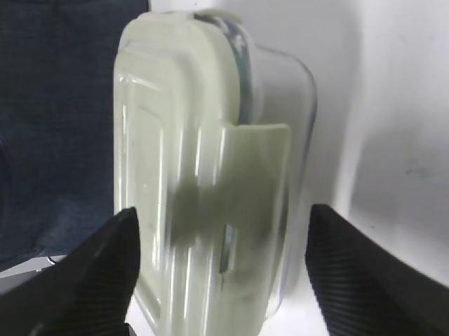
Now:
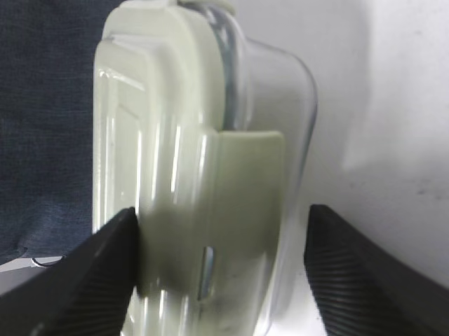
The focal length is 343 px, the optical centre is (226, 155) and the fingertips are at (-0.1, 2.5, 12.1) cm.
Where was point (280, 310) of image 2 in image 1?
[289, 287]
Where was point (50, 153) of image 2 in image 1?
[65, 154]
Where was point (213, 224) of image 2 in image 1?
[231, 206]
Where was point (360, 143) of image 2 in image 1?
[356, 133]
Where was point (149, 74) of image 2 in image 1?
[171, 79]
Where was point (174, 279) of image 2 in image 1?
[198, 256]
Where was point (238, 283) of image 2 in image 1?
[254, 258]
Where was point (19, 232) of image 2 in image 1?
[38, 230]
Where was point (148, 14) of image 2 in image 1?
[167, 25]
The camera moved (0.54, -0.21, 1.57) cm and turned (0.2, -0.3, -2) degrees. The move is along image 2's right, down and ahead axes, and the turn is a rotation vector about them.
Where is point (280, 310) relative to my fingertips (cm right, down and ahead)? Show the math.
Same point in image 1: (289, 287)
Lens distortion: small
Corrected for the turn = (289, 287) rotated by (-0.2, 0.3, 2) degrees = (286, 291)
Disparity in y = 291 - 310 = -19 px
Pixels from centre = 291 - 155 = 136 px
Depth = (focal length * move down - pixels from centre * move ahead) / disparity = (343 * (-0.21) - 136 * 1.57) / (-19) = (-72.03 - 213.52) / (-19) = -285.55 / (-19) = 15.0 cm
Right of the camera = (x - centre x) * depth / focal length = (280 - 226) * 15.0 / 343 = 2.4 cm
Down from the camera = (y - centre y) * depth / focal length = (310 - 155) * 15.0 / 343 = 6.8 cm
From the fingertips = (right, down, depth) - fingertips = (2.4, 6.8, 15.0) - (-0.1, 2.5, 12.1) = (2.5, 4.3, 2.9) cm
Would closing now pinch that exact spot? no
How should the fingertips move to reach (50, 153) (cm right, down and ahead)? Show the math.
Same point in image 1: (65, 154)
Lens distortion: small
Corrected for the turn = (65, 154) rotated by (-0.2, 0.3, 2) degrees = (67, 150)
Disparity in x = 67 - 50 = 17 px
Pixels from centre = 67 - 226 = -159 px
Depth = (focal length * move right - pixels from centre * move ahead) / disparity = (343 * 0.54 - (-159) * 1.57) / 17 = (185.22 - (-249.63)) / 17 = 434.85 / 17 = 25.6 cm
Right of the camera = (x - centre x) * depth / focal length = (50 - 226) * 25.6 / 343 = -13.1 cm
Down from the camera = (y - centre y) * depth / focal length = (153 - 155) * 25.6 / 343 = -0.1 cm
From the fingertips = (right, down, depth) - fingertips = (-13.1, -0.1, 25.6) - (-0.1, 2.5, 12.1) = (-13.0, -2.6, 13.5) cm
Would closing now pinch that exact spot? no
